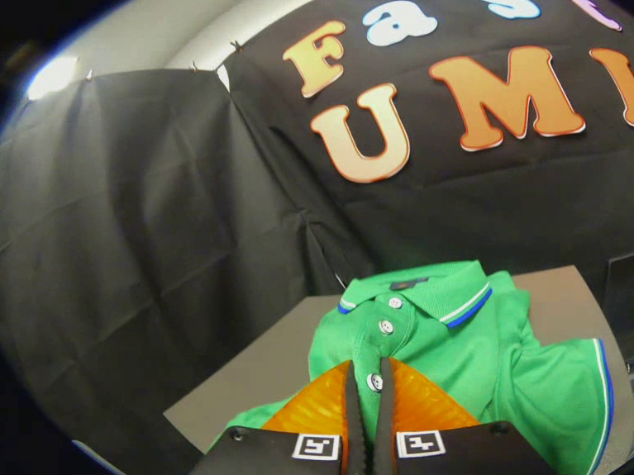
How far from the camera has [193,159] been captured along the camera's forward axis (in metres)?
0.894

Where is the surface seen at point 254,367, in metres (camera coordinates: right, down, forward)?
(-0.085, 0.179, 0.293)

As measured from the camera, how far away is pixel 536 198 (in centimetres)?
57.9

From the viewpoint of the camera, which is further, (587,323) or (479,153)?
(479,153)

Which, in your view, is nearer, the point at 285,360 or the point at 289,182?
the point at 285,360

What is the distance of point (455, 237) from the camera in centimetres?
80.4

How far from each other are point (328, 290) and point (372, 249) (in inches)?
11.01

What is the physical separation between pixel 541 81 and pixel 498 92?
5.94 inches

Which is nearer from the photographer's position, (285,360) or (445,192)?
(285,360)

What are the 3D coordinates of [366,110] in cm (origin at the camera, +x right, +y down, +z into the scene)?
(14.2, -48.7, 79.6)

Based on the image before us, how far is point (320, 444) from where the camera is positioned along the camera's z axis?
0.188ft

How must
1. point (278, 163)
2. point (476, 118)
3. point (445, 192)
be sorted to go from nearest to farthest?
1. point (476, 118)
2. point (445, 192)
3. point (278, 163)

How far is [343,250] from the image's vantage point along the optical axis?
113.1cm

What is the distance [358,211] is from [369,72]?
589 mm

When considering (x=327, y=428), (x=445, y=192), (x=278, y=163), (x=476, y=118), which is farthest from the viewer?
(x=278, y=163)

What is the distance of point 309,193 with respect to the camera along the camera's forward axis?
43.44 inches

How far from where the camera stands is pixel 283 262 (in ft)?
3.418

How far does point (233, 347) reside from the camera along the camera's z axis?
848 millimetres

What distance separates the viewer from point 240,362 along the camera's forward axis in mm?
316

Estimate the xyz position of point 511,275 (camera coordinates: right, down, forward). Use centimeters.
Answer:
(63.5, 13.9, 71.9)

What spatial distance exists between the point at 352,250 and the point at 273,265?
33.9 centimetres

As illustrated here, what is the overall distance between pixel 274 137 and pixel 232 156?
0.209 meters

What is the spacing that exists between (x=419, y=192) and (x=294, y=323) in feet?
2.125
